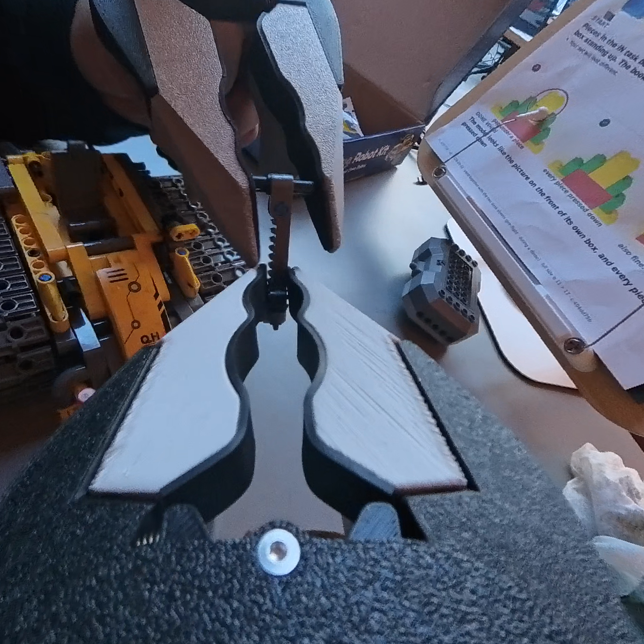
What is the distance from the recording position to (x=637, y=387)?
26.8 cm

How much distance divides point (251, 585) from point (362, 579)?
14 millimetres

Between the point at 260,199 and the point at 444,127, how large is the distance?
0.20 m

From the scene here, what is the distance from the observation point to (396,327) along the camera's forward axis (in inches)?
12.90

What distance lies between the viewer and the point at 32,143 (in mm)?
246

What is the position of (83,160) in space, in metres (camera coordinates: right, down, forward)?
(-0.129, -0.087, 0.188)

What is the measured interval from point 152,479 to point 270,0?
182 mm

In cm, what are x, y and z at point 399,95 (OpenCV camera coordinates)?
(9.7, -29.6, 49.6)

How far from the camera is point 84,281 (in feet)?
0.55

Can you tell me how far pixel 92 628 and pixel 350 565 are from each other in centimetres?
3.2

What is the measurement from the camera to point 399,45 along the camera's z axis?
1.611 ft

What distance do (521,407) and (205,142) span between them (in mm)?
319

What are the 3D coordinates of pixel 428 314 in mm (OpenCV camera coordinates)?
(81, -7, 309)

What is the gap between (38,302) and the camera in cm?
16.2

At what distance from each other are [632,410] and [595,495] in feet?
0.20

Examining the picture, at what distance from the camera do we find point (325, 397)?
8.2 centimetres

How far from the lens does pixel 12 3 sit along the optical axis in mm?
182

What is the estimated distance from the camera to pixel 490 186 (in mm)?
350
